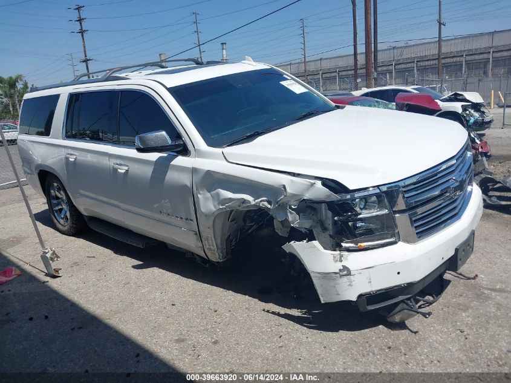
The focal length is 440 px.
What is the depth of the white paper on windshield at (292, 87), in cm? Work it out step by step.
Opposite edges: (279, 82), (308, 90)
True size: about 32.6 cm
Apparent size = sqrt((308 - 279)^2 + (90 - 82)^2) = 30 px
Distance = focal length * true size / apparent size = 440 * 32.6 / 30 = 478.1 cm
